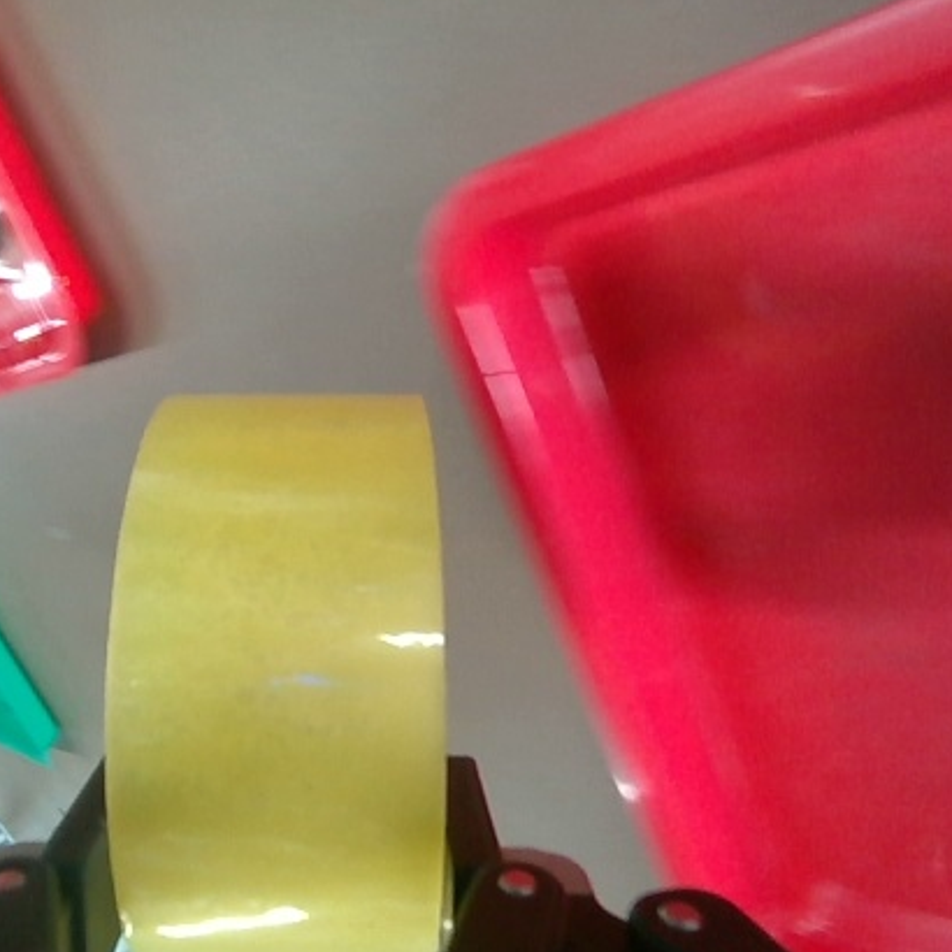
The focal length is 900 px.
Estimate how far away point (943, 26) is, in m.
0.169
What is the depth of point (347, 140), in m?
0.301
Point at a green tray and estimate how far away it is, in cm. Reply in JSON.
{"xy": [5, 695], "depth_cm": 97.4}
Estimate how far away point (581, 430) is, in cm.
28.6
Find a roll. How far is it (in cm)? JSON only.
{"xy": [272, 660], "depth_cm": 13.0}
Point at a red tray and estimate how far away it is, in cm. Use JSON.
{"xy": [769, 316], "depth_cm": 23.5}
